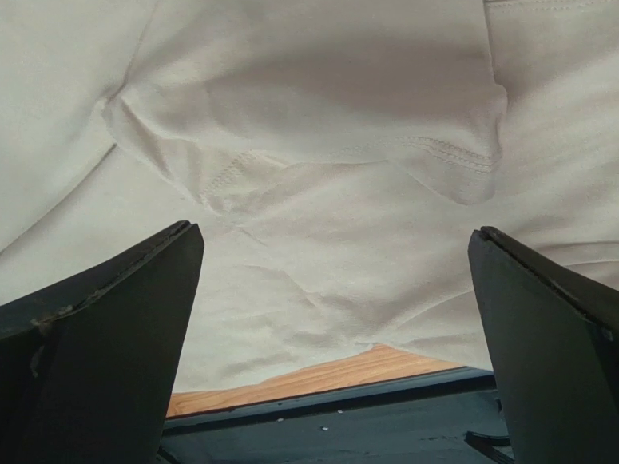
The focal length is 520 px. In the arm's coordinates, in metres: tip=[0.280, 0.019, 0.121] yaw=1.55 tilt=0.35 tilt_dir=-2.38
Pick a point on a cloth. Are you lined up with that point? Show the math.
Cloth: at (335, 79)
Going straight down, the gripper lands at: (391, 82)
Error right in the image ≈ -0.025 m
Error up in the image ≈ 0.000 m
Image right, in the arm's axes = (cos(yaw), sin(yaw)) = (cos(1.55), sin(1.55)) = (0.021, 1.000)
Image up, in the arm's axes = (-sin(yaw), cos(yaw)) = (-1.000, 0.021)
Move = error right × image right + error up × image up = -0.025 × (0.021, 1.000) + 0.000 × (-1.000, 0.021) = (-0.001, -0.025) m
New position = tip + move = (0.280, 0.019) + (-0.001, -0.025) = (0.279, -0.006) m
Length of the move = √((-0.001)² + (-0.025)²) = 0.025 m
Lined up (within 0.02 m)? 0.025 ≥ 0.02, so no
